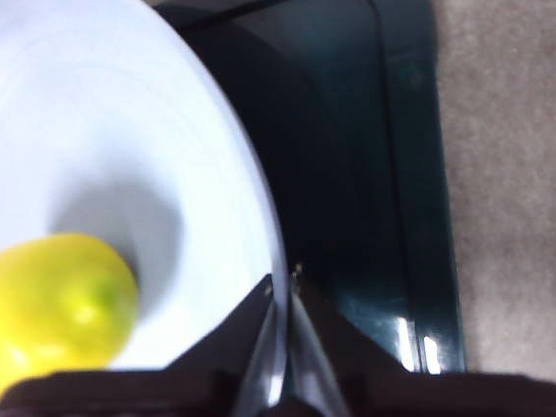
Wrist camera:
### What is the distance between the camera and the spot at pixel x=488, y=60? No need to be exact.
11 cm

### Is distance camera to the spot at pixel x=21, y=101 smaller than 8.5 cm? Return a boolean.
False

### From this vantage point, how far off is the spot at pixel x=128, y=3? No need to be exact.
12 cm

### Camera distance of the spot at pixel x=288, y=132? No need to be exact.
14 cm

